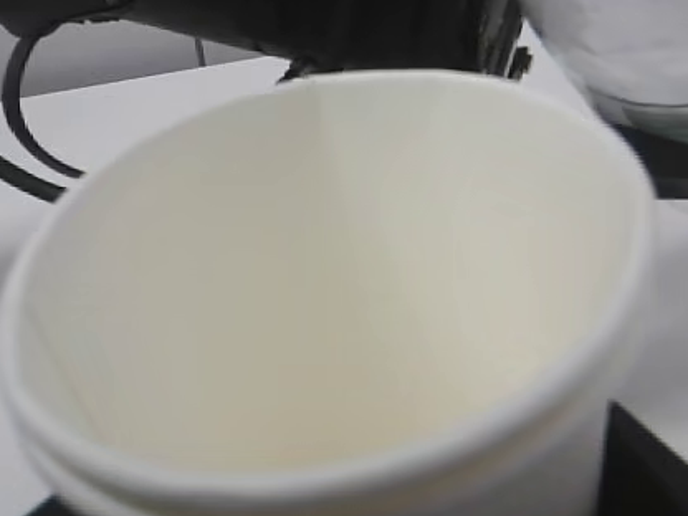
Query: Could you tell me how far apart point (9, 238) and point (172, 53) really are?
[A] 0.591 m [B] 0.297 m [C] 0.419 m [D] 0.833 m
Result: [B]
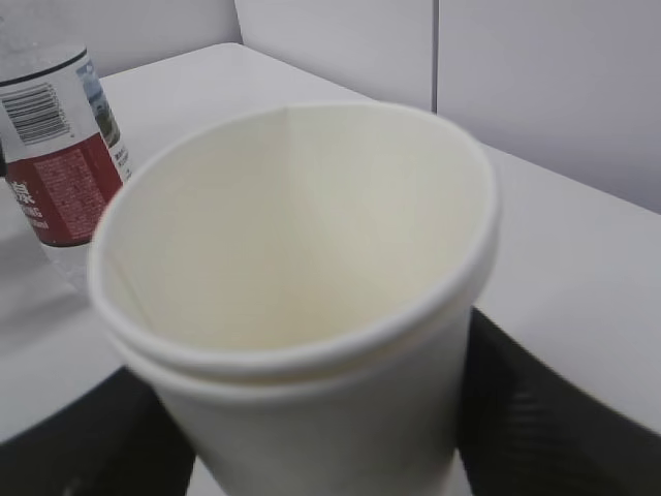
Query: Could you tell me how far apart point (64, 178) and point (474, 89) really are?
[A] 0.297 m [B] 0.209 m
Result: [A]
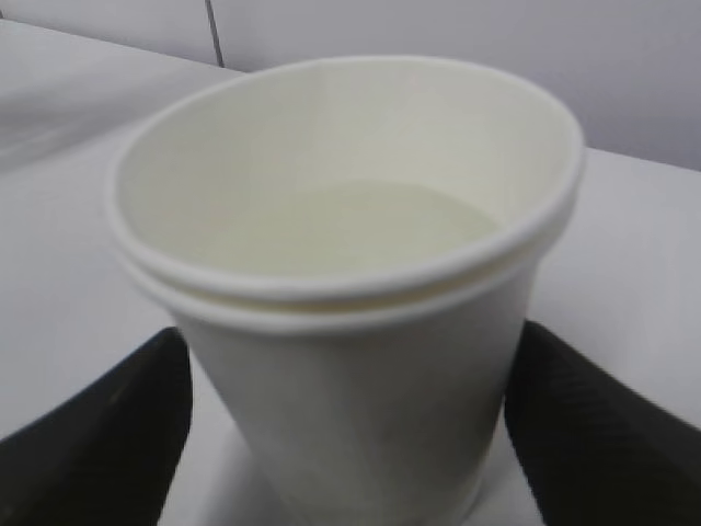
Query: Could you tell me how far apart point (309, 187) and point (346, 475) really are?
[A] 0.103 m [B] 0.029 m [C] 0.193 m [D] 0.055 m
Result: [D]
